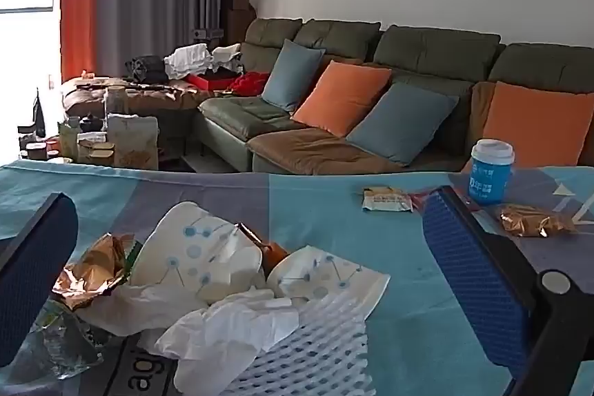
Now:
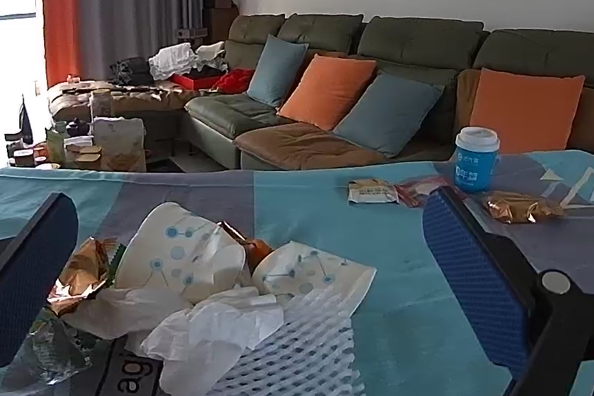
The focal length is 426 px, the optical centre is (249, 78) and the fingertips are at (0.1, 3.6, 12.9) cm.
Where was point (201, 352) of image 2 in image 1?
[216, 352]
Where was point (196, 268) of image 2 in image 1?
[212, 268]
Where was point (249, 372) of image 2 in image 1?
[262, 374]
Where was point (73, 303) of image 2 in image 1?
[88, 298]
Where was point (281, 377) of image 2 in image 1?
[294, 379]
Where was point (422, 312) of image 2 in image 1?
[434, 319]
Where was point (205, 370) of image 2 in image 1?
[219, 370]
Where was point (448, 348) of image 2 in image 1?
[459, 356]
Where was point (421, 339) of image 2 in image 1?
[432, 346]
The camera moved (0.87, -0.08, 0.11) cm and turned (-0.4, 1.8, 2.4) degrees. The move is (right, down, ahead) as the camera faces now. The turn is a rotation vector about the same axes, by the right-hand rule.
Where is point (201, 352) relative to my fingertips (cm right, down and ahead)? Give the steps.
In image 1: (216, 352)
Lens distortion: too large to triangulate
Estimated depth: about 20.0 cm
Right of the camera: about -2.7 cm
Down from the camera: about 15.2 cm
Offset = (right, down, depth) - fingertips = (-2.7, 15.2, 20.0) - (0.1, 3.6, 12.9) = (-2.8, 11.6, 7.1) cm
If I closed now, would that point be between the fingertips? no
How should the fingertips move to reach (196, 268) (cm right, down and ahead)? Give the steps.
In image 1: (212, 268)
Lens distortion: too large to triangulate
Estimated depth: about 28.6 cm
Right of the camera: about -3.9 cm
Down from the camera: about 13.8 cm
Offset = (right, down, depth) - fingertips = (-3.9, 13.8, 28.6) - (0.1, 3.6, 12.9) = (-4.0, 10.2, 15.7) cm
If I closed now, would that point be between the fingertips? no
